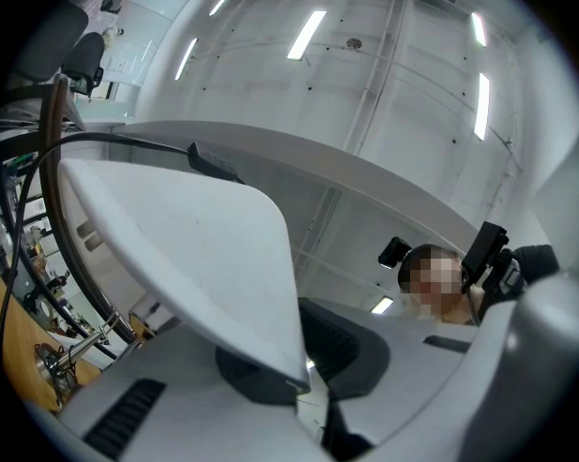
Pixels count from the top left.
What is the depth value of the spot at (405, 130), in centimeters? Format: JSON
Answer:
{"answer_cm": 147.5}
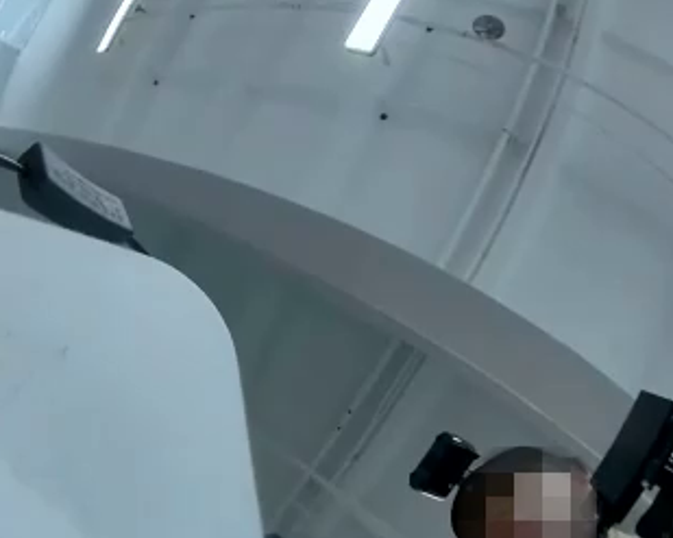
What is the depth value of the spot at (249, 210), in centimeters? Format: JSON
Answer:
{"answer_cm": 139.8}
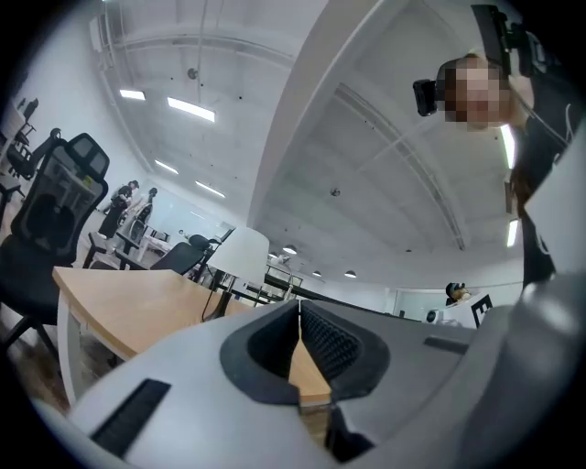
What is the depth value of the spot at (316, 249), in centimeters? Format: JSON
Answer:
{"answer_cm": 583.2}
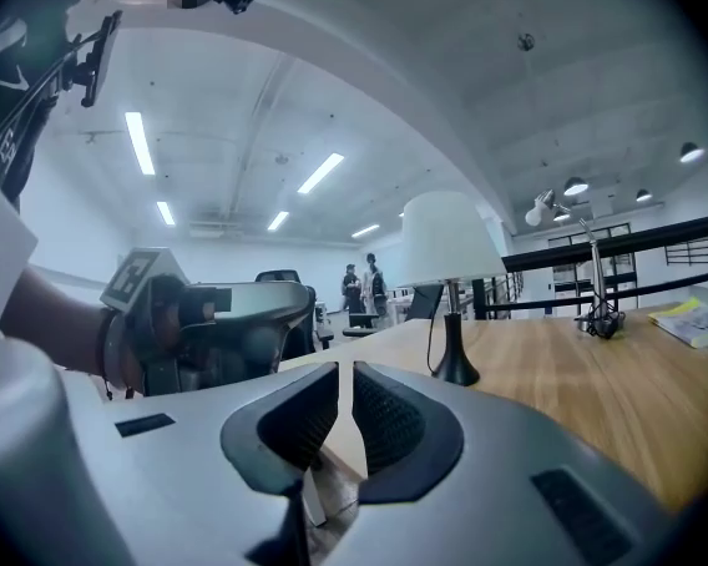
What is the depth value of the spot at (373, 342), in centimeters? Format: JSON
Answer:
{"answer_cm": 71.7}
